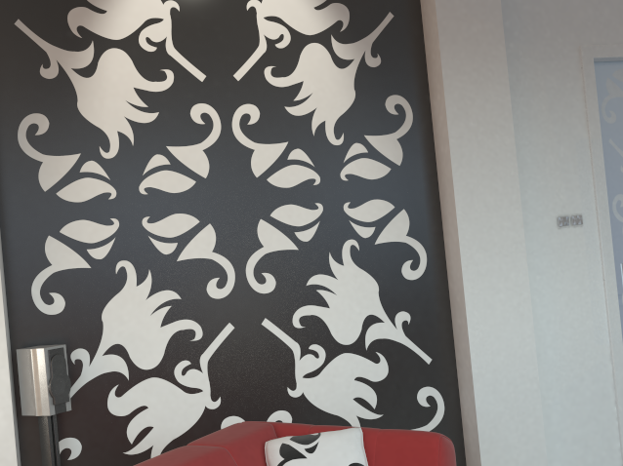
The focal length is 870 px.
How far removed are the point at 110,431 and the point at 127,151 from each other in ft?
4.78

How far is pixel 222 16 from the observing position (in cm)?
472

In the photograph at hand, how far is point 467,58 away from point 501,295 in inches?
52.6

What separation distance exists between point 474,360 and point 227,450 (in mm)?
1913

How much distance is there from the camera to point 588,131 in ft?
17.2

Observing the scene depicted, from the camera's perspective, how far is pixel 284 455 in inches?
133

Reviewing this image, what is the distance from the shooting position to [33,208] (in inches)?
173

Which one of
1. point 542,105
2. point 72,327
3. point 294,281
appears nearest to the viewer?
point 72,327

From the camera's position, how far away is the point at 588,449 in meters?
5.14

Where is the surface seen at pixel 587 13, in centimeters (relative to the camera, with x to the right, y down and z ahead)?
(168, -134, 530)

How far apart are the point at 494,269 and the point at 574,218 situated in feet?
2.35

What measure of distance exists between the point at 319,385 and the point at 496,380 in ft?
3.22

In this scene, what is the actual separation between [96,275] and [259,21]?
5.37 feet

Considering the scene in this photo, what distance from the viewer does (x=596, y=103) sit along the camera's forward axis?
17.3ft

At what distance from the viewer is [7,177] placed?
14.4ft

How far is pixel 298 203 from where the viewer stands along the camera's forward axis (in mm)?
4767

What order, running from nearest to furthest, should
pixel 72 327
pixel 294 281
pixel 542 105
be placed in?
pixel 72 327, pixel 294 281, pixel 542 105

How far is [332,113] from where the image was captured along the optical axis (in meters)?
4.85

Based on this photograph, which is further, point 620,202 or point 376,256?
point 620,202

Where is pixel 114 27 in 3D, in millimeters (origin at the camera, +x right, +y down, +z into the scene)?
(-1037, -1082, 4565)

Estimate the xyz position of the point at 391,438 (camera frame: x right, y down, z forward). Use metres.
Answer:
(0.32, 0.82, 3.46)

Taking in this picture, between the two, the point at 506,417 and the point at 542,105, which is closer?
the point at 506,417

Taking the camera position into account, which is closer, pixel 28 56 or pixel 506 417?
pixel 28 56
